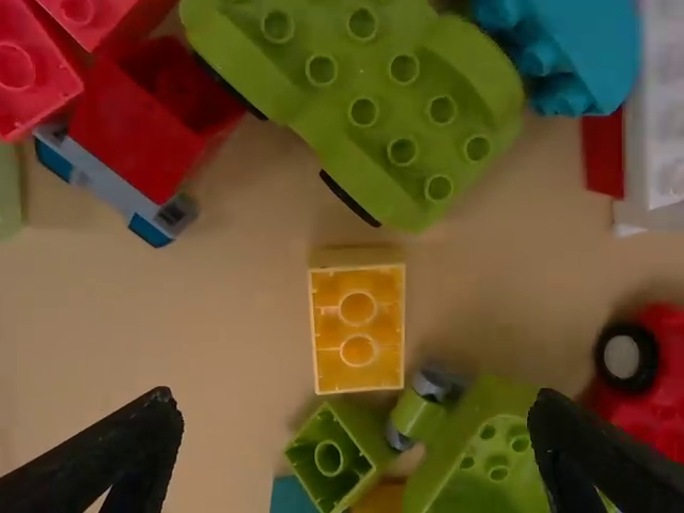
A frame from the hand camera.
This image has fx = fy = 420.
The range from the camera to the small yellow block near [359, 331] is 0.147m.
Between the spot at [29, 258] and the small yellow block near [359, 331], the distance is 0.125m.
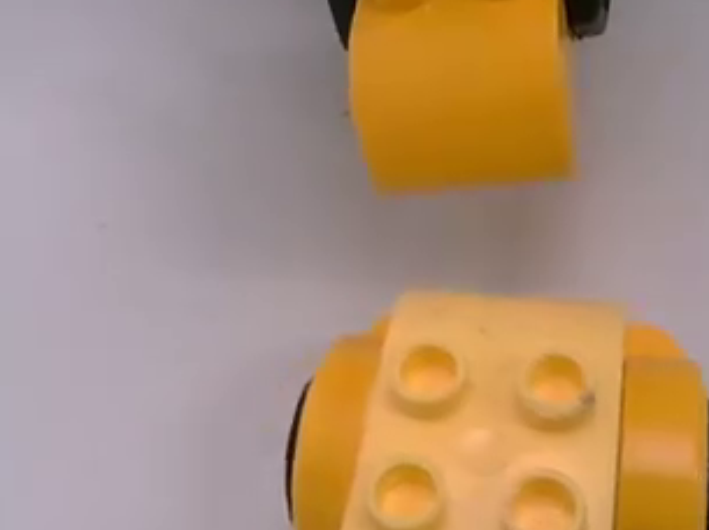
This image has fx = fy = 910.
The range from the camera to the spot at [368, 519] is 0.108m.
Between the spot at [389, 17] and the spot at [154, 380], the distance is 0.081m.
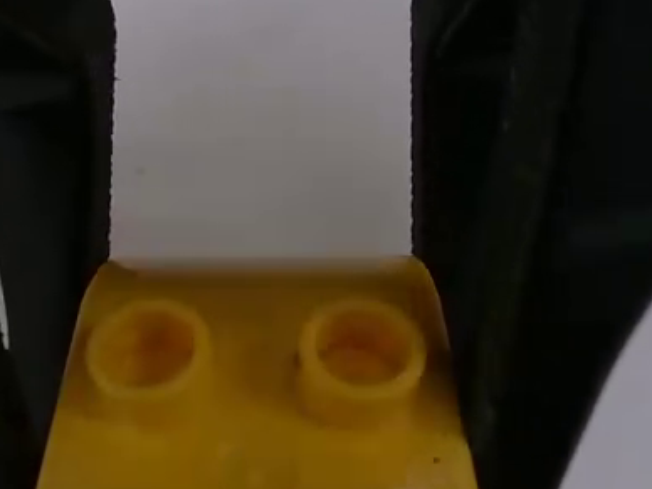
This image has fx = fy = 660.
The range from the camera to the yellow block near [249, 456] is 0.057m.
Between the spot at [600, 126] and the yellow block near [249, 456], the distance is 0.038m.
